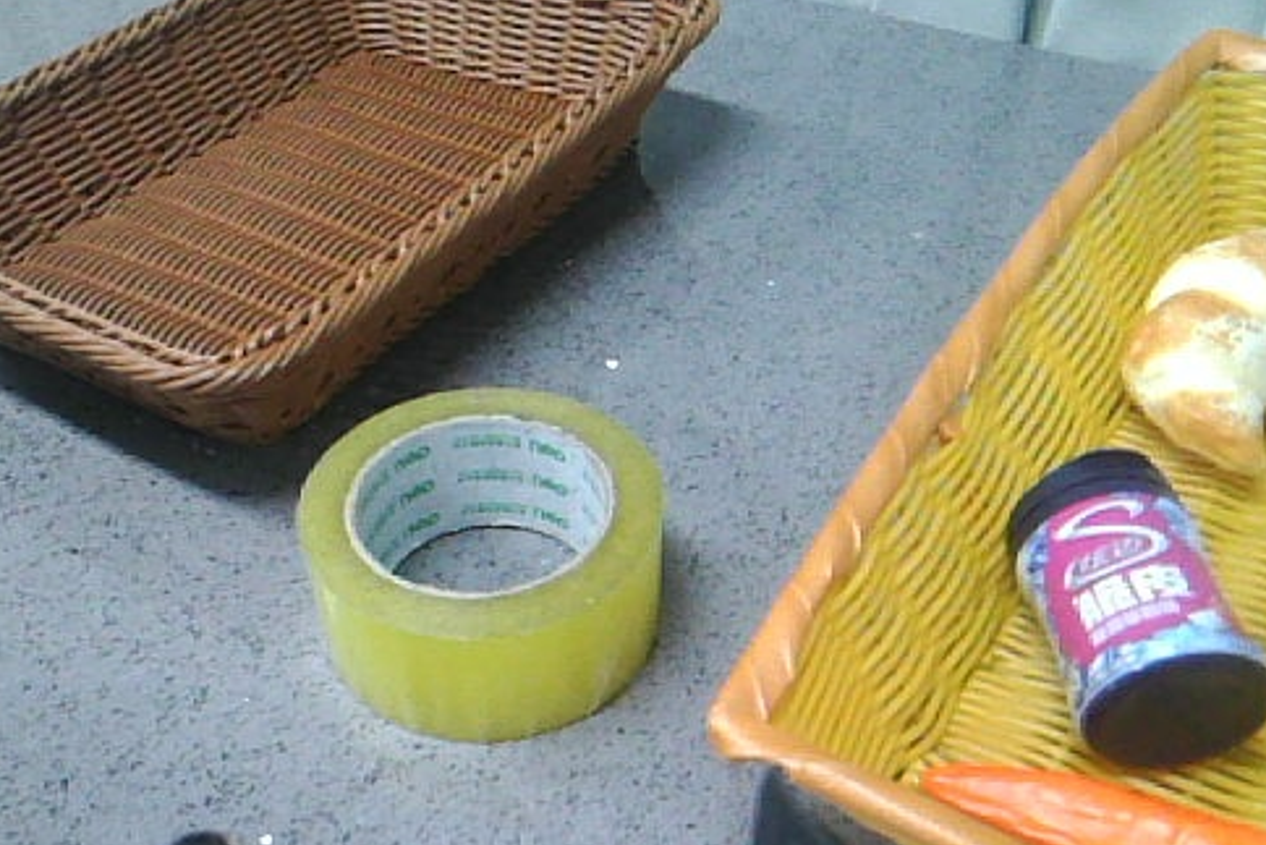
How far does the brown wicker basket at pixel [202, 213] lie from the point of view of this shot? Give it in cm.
58.9
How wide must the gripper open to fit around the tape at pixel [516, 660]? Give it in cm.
10.3
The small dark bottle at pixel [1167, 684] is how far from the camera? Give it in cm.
32.2
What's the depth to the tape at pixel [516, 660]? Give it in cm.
35.9
